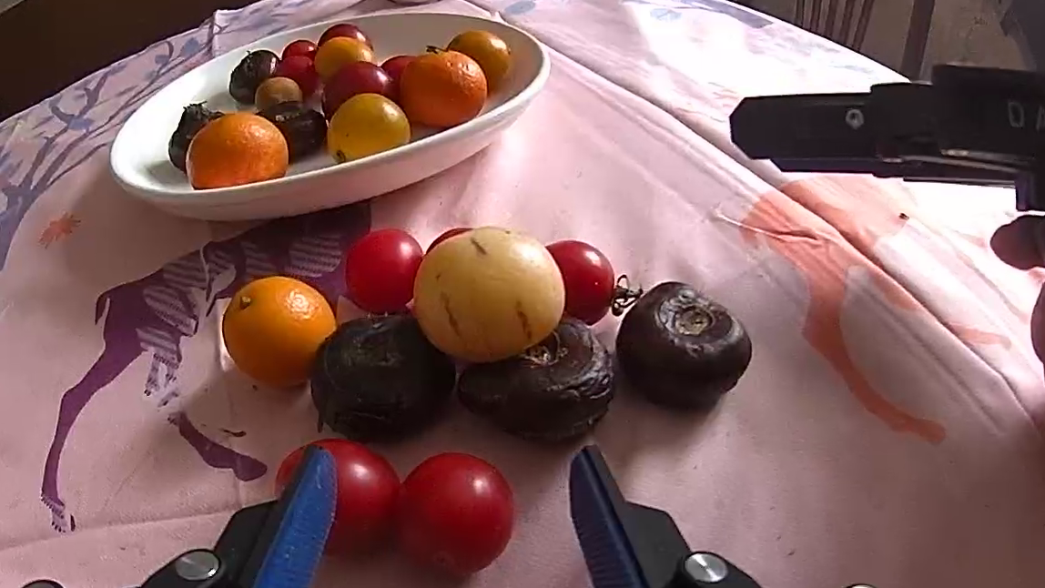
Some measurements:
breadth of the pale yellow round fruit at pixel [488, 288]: 3.9 centimetres
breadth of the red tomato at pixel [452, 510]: 2.7 centimetres
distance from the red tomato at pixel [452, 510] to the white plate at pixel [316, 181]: 14.1 centimetres
